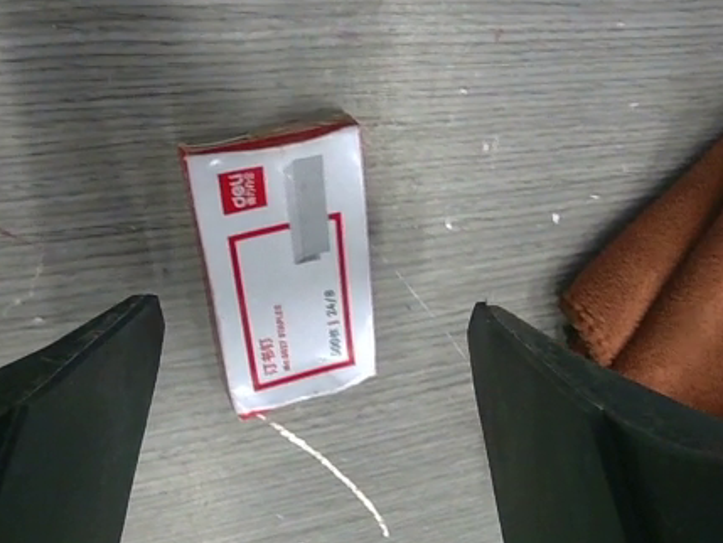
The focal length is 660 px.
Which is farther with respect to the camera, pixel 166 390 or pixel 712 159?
pixel 712 159

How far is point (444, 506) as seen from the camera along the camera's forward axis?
229 millimetres

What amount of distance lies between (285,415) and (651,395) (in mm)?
112

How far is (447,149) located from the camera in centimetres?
16.8

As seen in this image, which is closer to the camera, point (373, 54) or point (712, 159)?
point (373, 54)

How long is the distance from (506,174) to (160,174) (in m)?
0.090

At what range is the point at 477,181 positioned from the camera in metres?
0.175

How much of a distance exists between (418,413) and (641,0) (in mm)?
130

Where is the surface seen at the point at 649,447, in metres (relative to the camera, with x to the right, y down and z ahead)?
(0.030, 0.018, 0.071)

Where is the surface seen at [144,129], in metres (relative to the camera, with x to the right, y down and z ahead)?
(-0.047, -0.030, 0.138)

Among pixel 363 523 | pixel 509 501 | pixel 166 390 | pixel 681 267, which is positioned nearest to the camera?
pixel 509 501

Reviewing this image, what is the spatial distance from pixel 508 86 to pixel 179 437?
0.125m

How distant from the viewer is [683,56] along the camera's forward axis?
18.2 centimetres

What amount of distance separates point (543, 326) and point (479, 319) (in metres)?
0.077

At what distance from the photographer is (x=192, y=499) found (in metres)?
0.188

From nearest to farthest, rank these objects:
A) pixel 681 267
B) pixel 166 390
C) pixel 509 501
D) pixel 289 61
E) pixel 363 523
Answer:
pixel 509 501 → pixel 289 61 → pixel 166 390 → pixel 681 267 → pixel 363 523

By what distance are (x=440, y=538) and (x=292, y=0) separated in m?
0.185

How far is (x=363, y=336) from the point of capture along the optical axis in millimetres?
169

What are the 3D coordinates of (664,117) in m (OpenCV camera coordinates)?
(0.086, -0.044, 0.189)

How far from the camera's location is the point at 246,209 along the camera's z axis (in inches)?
5.62

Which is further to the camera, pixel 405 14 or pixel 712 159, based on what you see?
pixel 712 159

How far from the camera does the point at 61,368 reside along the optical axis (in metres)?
0.097

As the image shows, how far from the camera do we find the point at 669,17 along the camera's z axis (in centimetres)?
17.5
